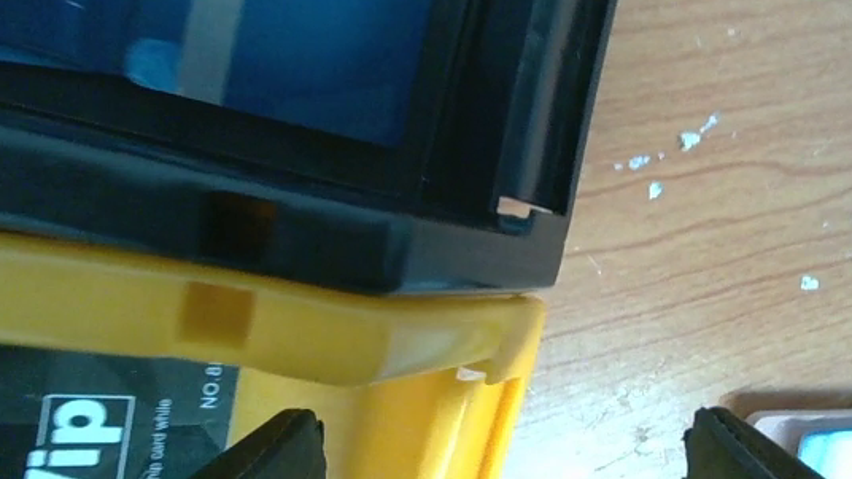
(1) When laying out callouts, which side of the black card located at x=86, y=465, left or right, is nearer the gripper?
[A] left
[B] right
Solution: [B]
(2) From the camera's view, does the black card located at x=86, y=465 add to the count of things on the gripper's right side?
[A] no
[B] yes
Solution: [A]
